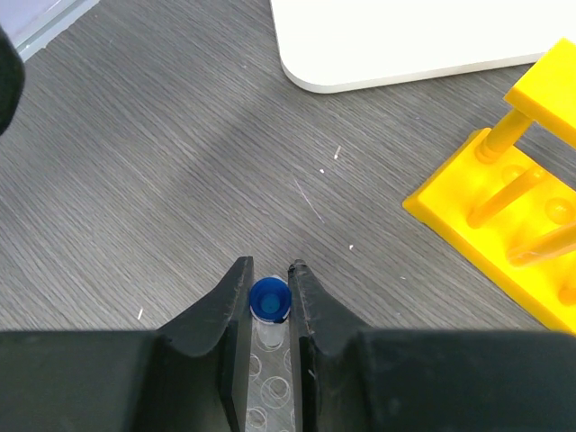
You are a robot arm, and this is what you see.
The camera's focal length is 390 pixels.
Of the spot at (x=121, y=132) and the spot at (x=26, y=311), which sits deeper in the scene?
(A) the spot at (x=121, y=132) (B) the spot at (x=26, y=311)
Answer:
(A)
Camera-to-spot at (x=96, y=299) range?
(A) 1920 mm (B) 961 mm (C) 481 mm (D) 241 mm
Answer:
(D)
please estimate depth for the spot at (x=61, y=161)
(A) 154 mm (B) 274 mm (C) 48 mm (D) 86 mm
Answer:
(B)
